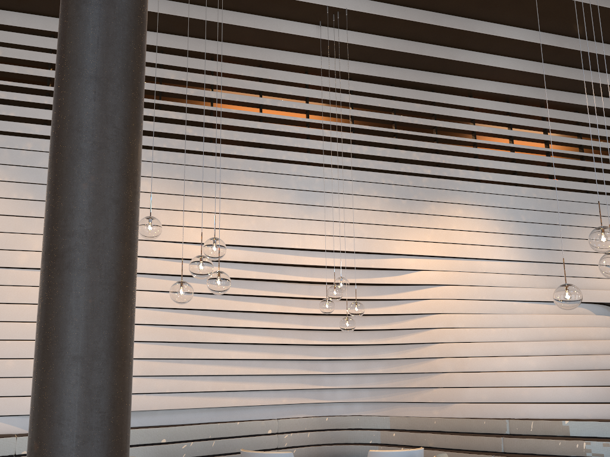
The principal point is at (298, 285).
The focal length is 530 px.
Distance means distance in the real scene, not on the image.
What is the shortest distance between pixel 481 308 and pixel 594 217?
2366 mm

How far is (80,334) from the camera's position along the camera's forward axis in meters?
1.99

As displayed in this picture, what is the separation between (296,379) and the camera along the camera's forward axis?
6.52 metres

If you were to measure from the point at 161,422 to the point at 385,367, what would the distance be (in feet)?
9.15

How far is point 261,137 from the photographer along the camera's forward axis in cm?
622

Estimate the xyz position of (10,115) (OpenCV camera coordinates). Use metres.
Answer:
(-3.02, -1.78, 5.49)

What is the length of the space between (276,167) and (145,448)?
344 centimetres

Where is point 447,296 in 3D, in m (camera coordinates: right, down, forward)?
(1.86, 0.13, 6.55)

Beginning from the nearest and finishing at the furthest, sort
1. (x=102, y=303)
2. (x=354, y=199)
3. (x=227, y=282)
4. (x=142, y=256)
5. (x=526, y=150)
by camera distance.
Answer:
(x=102, y=303), (x=227, y=282), (x=142, y=256), (x=354, y=199), (x=526, y=150)

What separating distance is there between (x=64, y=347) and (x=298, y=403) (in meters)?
5.13

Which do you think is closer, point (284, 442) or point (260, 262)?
point (260, 262)

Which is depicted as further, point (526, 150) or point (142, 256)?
point (526, 150)

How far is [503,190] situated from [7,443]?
21.1 feet

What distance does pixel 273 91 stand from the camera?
6457 mm

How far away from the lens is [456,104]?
282 inches

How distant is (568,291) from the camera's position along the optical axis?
3277mm

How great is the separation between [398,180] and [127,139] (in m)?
4.88

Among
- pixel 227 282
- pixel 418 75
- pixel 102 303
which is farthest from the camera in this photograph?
pixel 418 75

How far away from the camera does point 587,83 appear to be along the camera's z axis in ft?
24.1

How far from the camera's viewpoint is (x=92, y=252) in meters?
2.05

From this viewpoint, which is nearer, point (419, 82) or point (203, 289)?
point (203, 289)

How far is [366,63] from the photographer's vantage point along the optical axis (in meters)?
6.77

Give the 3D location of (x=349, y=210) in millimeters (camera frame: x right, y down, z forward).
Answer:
(612, -909, 6367)
